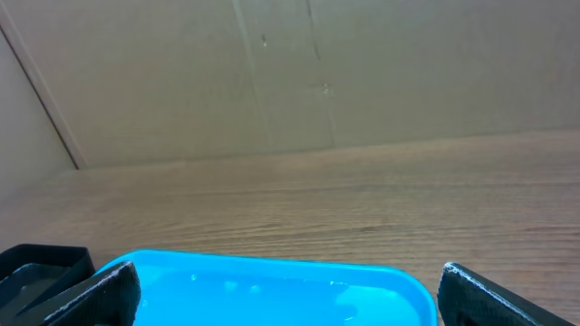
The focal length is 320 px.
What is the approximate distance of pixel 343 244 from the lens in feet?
1.262

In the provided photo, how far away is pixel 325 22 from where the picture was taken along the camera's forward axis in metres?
0.558

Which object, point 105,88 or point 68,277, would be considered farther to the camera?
point 105,88

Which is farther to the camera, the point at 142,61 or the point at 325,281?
the point at 142,61

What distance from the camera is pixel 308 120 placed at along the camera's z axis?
0.650 metres

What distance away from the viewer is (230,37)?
625mm

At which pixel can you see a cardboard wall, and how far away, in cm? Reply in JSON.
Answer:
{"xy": [300, 68], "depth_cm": 60.9}

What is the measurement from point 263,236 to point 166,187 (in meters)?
0.329

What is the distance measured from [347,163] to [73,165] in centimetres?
90.2

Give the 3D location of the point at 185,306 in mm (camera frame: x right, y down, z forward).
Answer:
(-116, 159, 347)

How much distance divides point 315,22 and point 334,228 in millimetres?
368

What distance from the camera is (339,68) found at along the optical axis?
58.6cm

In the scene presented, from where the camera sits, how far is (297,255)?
1.265 feet

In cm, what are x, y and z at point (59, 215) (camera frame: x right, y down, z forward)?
(-49.7, 11.4, 66.8)

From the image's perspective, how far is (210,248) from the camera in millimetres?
438

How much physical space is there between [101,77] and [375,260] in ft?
2.577

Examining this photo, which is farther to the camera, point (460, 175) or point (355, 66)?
point (355, 66)

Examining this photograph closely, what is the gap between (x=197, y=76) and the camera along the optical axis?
0.688 metres
